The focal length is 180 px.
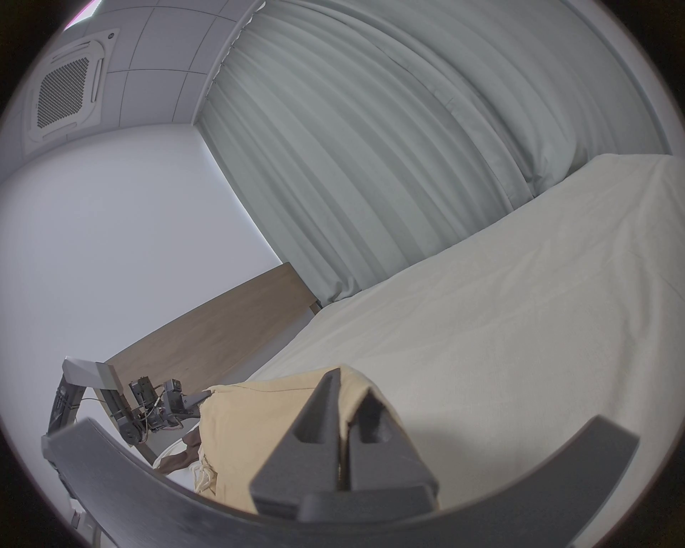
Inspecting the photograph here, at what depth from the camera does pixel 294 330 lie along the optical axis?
4.017ft

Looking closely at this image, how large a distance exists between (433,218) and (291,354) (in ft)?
3.19

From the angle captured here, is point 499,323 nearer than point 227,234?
Yes

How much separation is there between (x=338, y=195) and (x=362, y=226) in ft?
0.75

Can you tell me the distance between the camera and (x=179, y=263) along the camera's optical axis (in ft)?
3.10

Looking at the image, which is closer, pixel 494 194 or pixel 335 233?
pixel 494 194

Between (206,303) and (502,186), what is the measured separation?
5.405 feet

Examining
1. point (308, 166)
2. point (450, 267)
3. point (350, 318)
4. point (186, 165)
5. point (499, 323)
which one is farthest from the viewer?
point (186, 165)

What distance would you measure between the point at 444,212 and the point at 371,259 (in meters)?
0.50

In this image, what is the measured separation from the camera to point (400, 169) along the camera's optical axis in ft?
2.72

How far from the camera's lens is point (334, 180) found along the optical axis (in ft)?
3.32

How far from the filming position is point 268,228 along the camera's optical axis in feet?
4.48

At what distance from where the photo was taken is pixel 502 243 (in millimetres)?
473

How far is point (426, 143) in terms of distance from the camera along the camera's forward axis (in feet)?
2.37

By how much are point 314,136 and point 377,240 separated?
2.478 feet

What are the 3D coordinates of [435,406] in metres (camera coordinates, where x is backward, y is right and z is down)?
(-0.199, 0.126, 0.176)

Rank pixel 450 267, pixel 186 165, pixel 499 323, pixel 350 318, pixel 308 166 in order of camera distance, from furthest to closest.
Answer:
pixel 186 165
pixel 308 166
pixel 350 318
pixel 450 267
pixel 499 323

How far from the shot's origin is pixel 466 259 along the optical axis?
0.56m

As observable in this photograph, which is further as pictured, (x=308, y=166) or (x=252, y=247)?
(x=252, y=247)

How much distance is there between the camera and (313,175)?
106.8 cm

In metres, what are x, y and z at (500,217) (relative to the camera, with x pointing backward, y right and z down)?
(-0.695, 0.764, -0.275)

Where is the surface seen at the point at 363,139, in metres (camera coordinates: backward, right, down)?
(-0.844, 0.116, -0.712)

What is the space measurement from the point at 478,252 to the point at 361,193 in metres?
0.69
